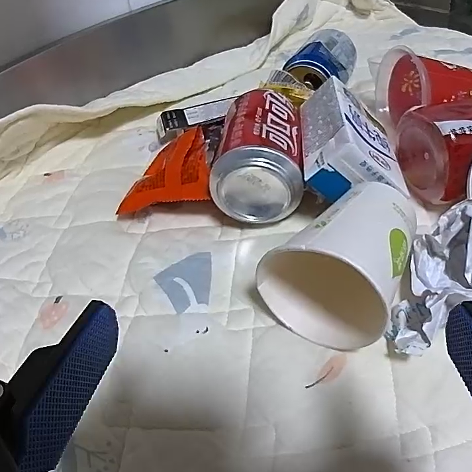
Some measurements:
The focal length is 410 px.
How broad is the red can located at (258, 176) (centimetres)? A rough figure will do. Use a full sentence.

To grasp the red can located at (258, 176), the gripper must open about 6 centimetres.

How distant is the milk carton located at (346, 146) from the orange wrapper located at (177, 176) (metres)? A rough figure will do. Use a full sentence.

The milk carton located at (346, 146) lies at a distance from the orange wrapper located at (177, 176) of about 0.13 metres.

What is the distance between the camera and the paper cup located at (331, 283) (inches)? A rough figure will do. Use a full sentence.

The range from the camera to the paper cup located at (331, 283) is 8 inches.

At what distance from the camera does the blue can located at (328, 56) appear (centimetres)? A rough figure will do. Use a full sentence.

The distance from the camera to the blue can located at (328, 56) is 41 centimetres.

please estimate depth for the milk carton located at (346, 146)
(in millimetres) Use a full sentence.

From the lens, the milk carton located at (346, 146) is about 243 millimetres away.

